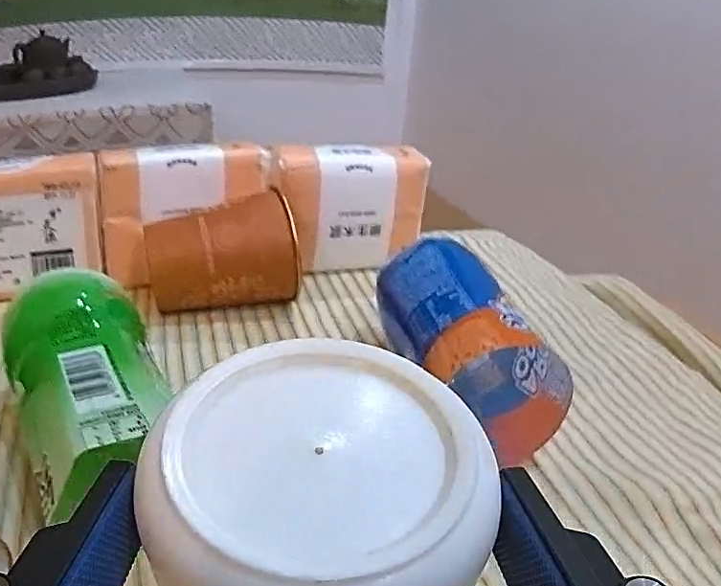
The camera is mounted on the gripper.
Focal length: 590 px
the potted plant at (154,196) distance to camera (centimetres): not in this picture
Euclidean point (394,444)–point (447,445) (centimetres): 1.0
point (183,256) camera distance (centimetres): 31.8
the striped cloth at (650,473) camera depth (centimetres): 25.1
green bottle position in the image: (85,368)
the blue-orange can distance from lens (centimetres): 22.6
